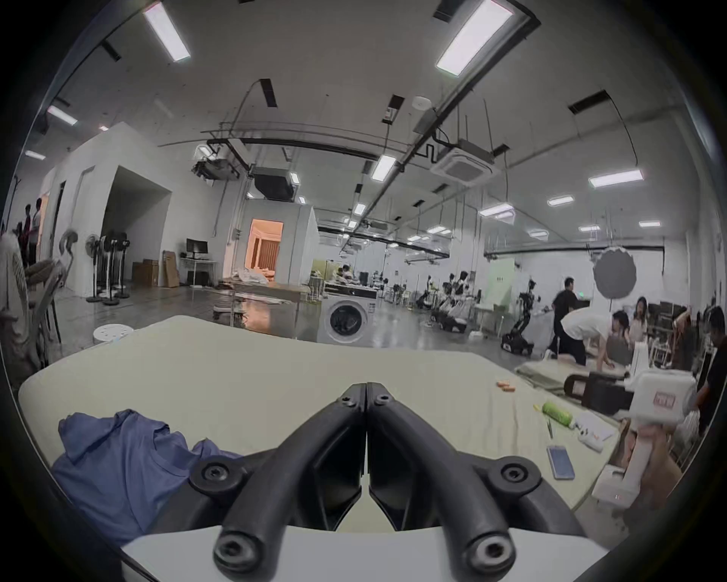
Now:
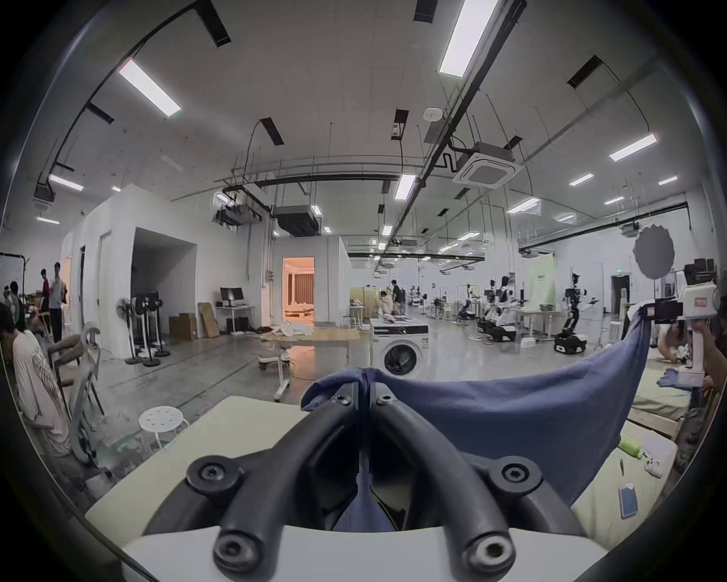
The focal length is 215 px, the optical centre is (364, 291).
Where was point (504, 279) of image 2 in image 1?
[463, 273]
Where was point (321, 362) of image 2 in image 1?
[274, 318]
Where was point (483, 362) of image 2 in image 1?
[429, 344]
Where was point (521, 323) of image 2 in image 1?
[474, 320]
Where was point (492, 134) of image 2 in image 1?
[479, 137]
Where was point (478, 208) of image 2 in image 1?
[453, 205]
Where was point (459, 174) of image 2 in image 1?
[437, 165]
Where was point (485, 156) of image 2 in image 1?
[465, 153]
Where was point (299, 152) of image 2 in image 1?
[289, 117]
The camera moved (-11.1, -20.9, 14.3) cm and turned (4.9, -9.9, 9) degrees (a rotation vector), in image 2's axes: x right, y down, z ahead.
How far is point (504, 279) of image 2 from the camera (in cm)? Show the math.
Same point in image 1: (463, 273)
Lens distortion: too large to triangulate
Depth ≈ 453.9 cm
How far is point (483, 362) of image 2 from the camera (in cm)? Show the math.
Same point in image 1: (429, 344)
Lens distortion: too large to triangulate
Depth ≈ 322.2 cm
